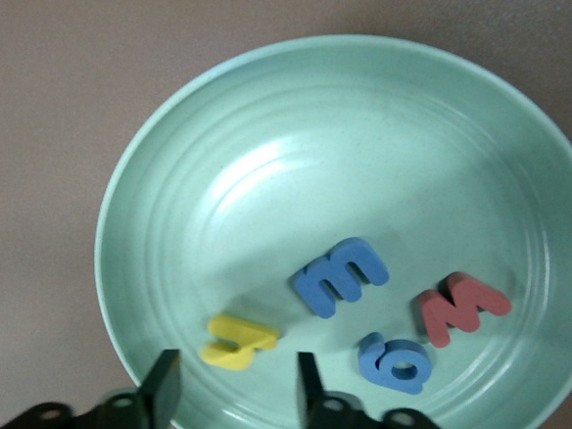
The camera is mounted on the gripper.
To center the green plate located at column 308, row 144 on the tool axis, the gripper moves one inch to the right and four inches up.
